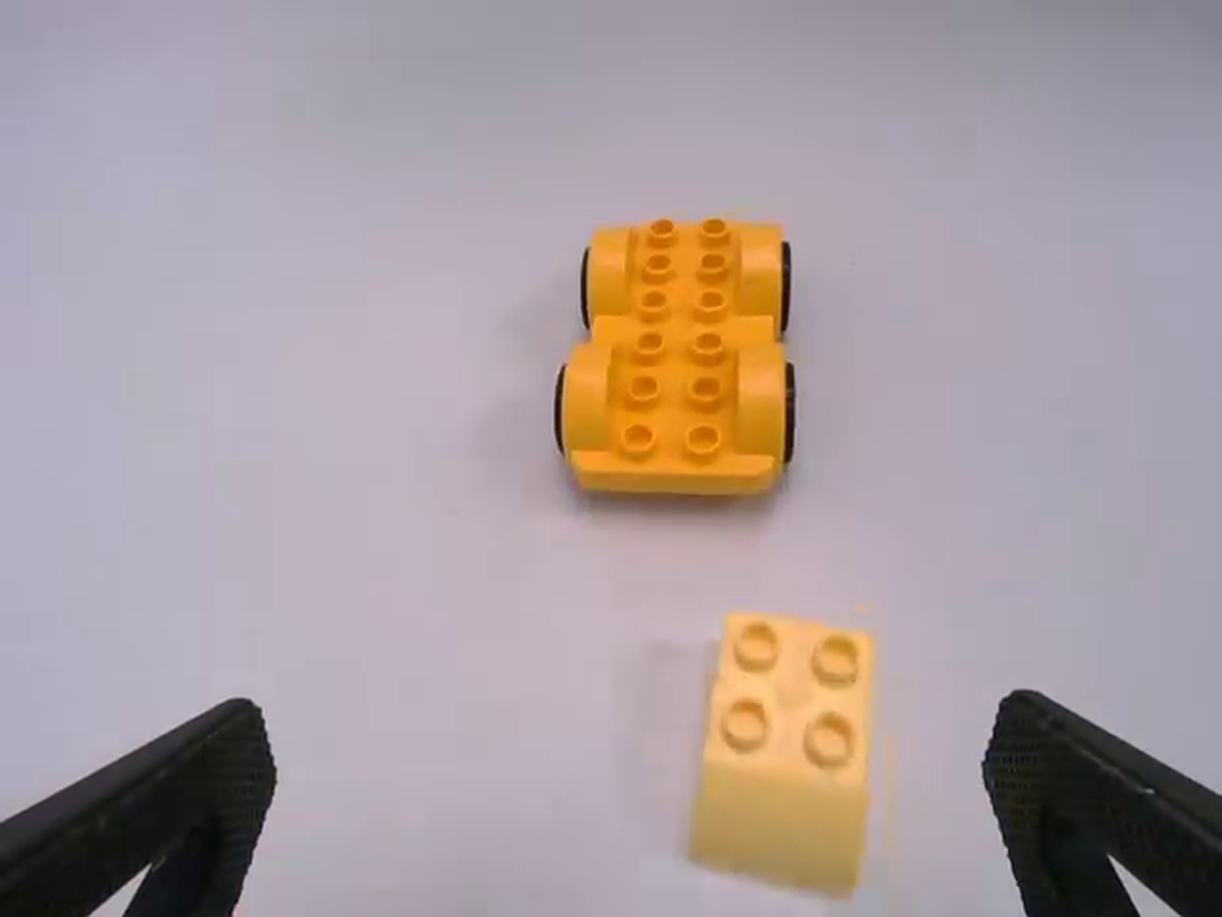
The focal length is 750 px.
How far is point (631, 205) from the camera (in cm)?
27.4
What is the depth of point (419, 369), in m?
0.238
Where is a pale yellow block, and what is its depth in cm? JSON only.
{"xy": [785, 767], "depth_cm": 13.8}
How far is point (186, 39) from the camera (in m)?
0.389
